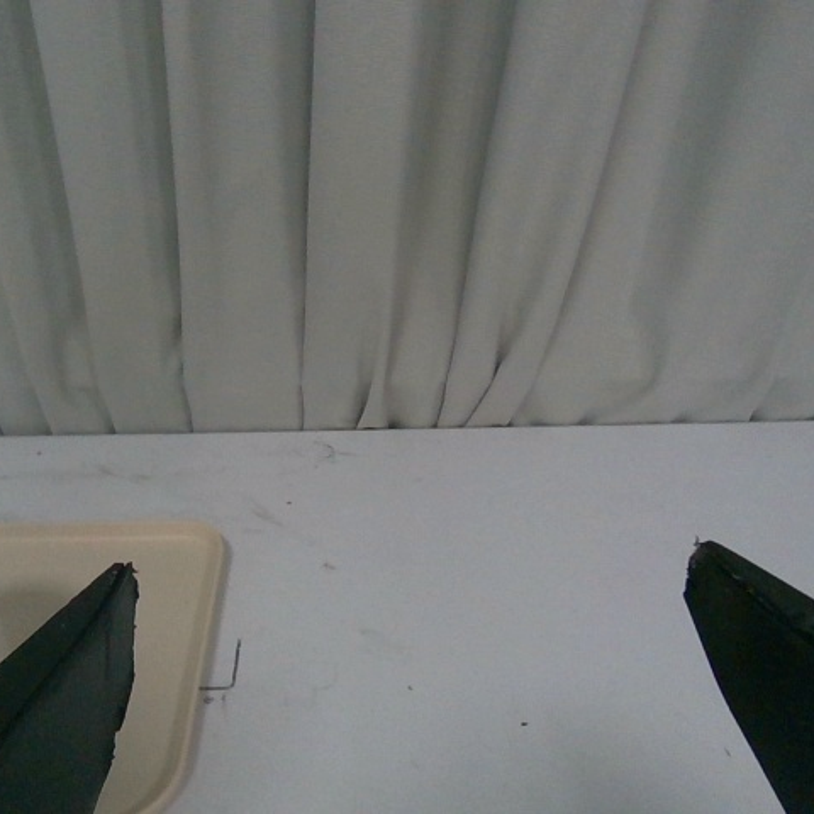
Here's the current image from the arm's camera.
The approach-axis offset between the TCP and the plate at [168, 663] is 196 millimetres.
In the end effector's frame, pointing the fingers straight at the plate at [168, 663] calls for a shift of 104 millimetres to the left and 259 millimetres down.
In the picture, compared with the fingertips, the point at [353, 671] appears lower.
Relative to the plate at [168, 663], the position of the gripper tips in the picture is higher.
